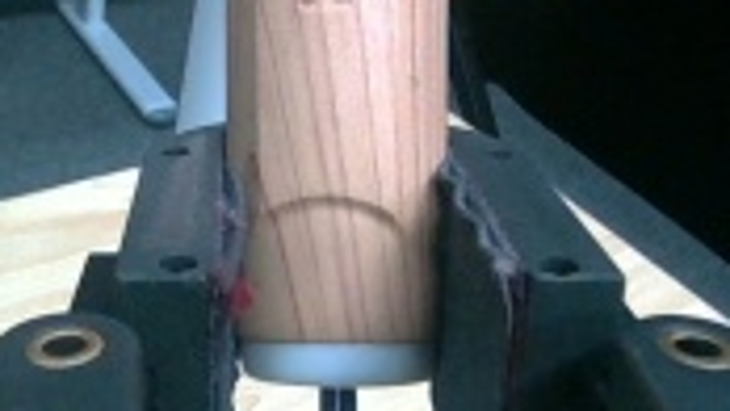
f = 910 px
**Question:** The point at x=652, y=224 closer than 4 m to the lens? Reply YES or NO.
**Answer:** YES.

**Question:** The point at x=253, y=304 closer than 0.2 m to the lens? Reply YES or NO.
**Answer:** YES.

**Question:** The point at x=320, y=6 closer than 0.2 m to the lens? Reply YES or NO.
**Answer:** YES.

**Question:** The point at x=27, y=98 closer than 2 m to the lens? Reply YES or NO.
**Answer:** YES.

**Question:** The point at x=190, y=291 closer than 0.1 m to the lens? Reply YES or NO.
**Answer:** YES.

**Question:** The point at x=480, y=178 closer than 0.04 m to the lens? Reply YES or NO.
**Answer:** NO.

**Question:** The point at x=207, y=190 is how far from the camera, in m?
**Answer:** Approximately 0.092 m.

